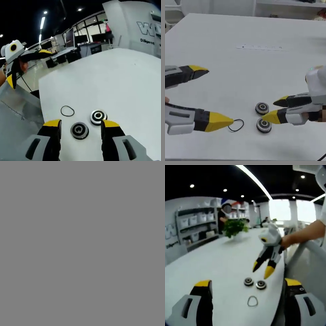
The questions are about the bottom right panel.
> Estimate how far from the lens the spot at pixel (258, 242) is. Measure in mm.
Close to 816 mm.
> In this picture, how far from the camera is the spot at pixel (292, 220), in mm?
That's 3890 mm.
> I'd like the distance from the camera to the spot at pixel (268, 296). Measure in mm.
The spot at pixel (268, 296) sits about 209 mm away.
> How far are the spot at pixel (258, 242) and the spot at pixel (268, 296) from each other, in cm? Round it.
That's roughly 65 cm.
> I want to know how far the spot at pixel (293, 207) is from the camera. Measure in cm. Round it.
I'd say 353 cm.
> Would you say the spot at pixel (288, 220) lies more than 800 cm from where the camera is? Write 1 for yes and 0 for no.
0
